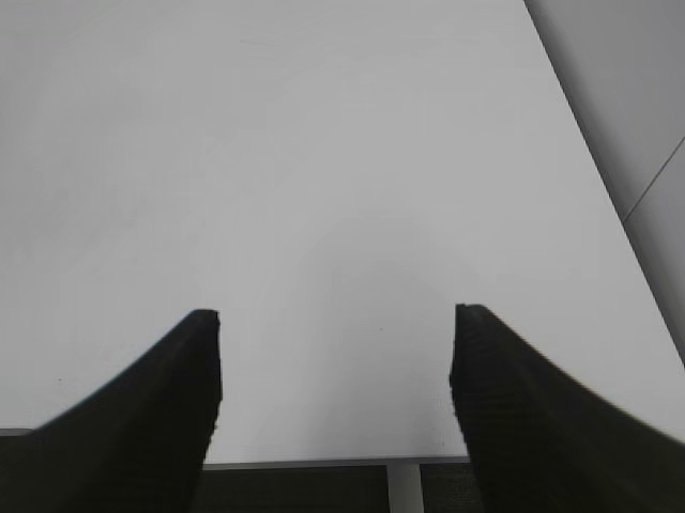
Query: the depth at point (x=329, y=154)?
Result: 19.0 inches
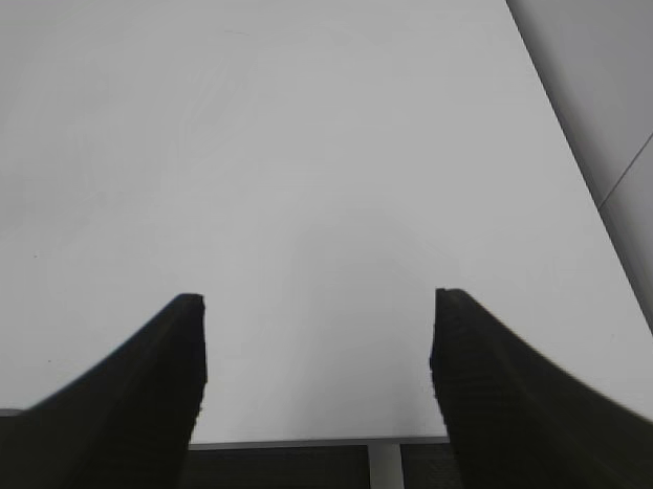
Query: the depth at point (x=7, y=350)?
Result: 14.3 inches
